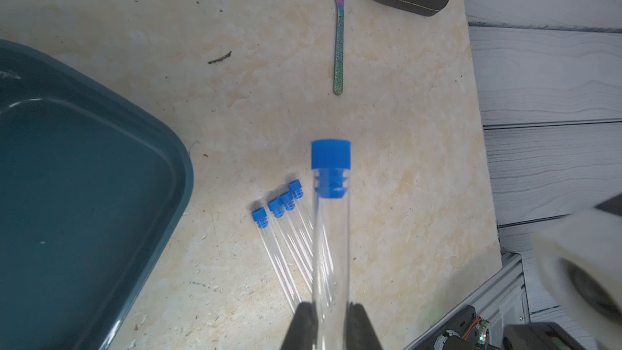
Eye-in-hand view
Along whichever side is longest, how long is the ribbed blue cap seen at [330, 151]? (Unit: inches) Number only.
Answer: 0.5
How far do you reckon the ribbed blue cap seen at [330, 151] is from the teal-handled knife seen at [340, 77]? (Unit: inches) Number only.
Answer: 11.5
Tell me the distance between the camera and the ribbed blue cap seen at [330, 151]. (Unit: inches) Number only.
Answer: 3.1
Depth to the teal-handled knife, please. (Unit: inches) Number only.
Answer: 13.5
